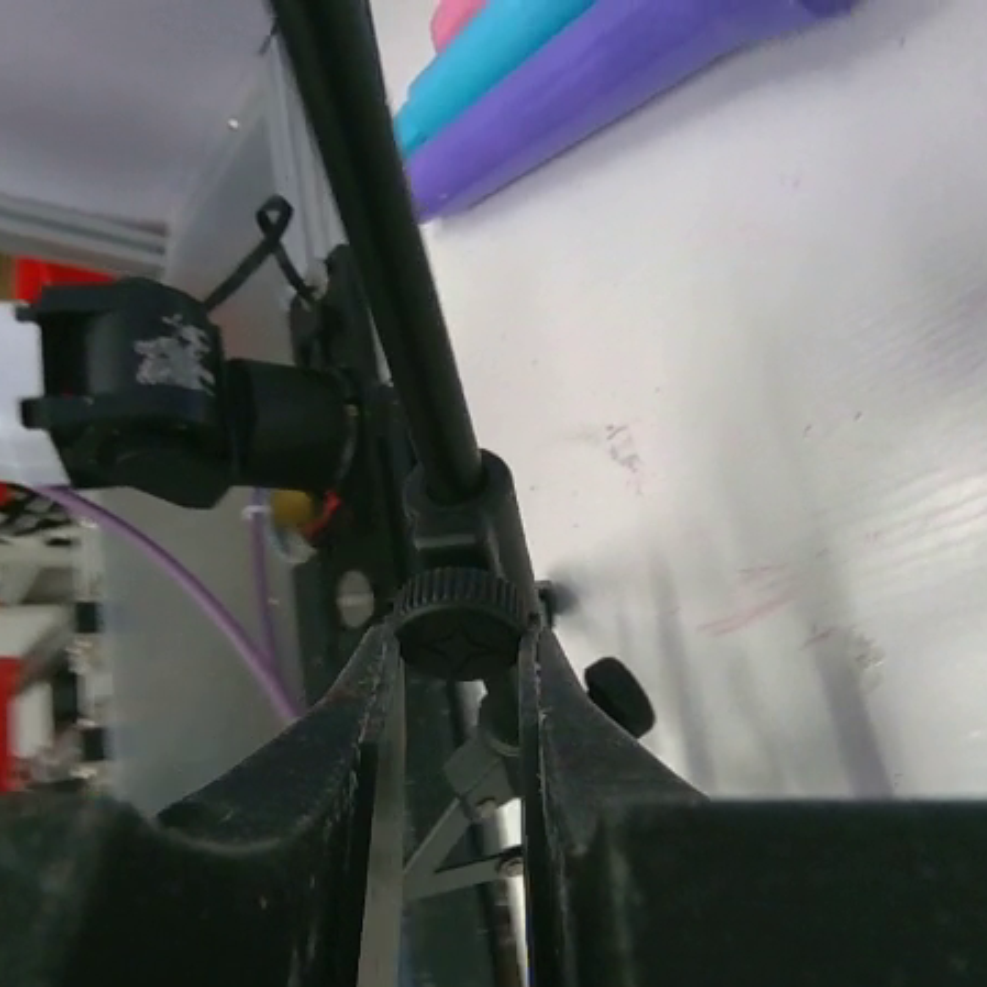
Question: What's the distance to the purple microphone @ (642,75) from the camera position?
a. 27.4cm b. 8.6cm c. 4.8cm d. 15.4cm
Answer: a.

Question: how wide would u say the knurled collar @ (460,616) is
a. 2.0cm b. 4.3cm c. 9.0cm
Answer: a.

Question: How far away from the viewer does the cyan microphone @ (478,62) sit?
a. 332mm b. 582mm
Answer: a.

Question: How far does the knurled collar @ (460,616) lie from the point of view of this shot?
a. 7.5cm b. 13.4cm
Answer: b.

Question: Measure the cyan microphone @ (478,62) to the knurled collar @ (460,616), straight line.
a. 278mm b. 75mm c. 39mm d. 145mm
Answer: a.

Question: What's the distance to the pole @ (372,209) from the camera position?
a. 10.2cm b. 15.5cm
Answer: a.

